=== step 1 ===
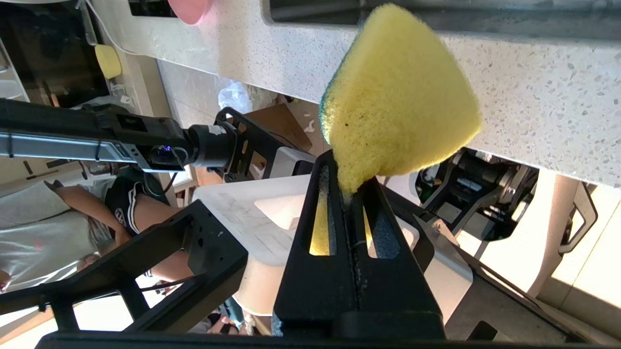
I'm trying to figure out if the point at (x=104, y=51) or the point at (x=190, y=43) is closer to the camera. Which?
the point at (x=190, y=43)
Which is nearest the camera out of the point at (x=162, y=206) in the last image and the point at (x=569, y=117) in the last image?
the point at (x=569, y=117) in the last image
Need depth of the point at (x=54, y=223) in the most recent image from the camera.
122.9 cm
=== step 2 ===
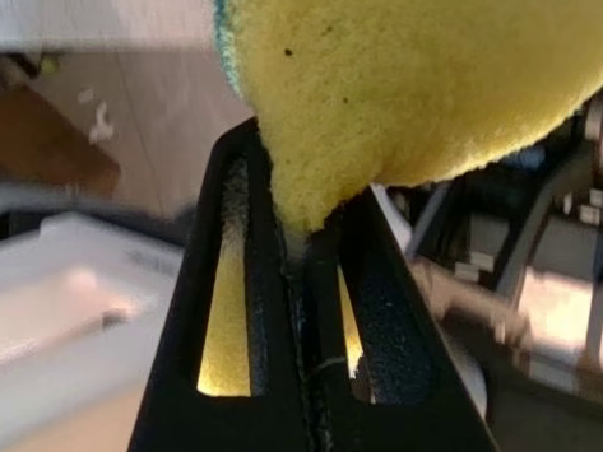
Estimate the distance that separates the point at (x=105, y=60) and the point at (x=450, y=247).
101.5 cm
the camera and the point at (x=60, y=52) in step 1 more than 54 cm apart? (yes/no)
yes
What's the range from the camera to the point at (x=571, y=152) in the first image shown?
24.3 cm
